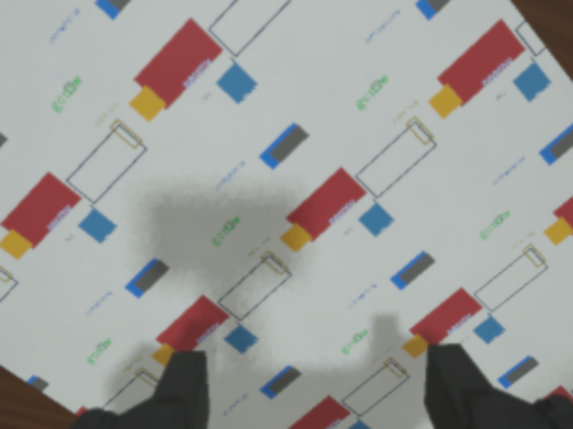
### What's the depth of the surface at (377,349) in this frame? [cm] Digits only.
23.9

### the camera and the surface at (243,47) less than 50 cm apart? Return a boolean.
true

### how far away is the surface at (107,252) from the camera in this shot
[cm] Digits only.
21.3

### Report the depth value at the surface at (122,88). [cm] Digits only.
19.2

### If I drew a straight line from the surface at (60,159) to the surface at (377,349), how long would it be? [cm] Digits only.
13.3

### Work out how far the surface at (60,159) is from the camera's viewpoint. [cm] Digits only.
19.9

